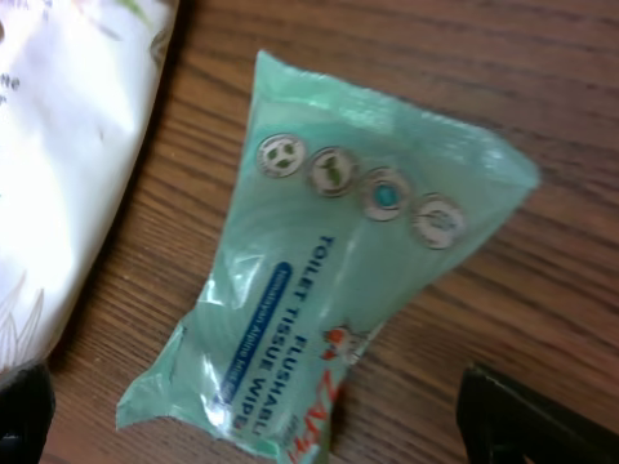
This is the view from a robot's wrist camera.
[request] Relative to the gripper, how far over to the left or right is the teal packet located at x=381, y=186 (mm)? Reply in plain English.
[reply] The side offset from the fingertips to the teal packet located at x=381, y=186 works out to 33 millimeters right.
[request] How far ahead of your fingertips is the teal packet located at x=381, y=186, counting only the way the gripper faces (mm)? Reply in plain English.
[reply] Along the tool axis, the teal packet located at x=381, y=186 sits beyond the tool tip by 32 millimeters.
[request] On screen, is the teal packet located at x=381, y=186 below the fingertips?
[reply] No.
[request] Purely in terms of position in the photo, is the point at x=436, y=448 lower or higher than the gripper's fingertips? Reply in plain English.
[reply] The point at x=436, y=448 is lower in the photo.
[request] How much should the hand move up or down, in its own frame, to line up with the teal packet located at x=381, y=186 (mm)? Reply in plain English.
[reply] On the wrist cam picture, the teal packet located at x=381, y=186 is away from where the fingers aim, vertically, by 37 millimeters up.
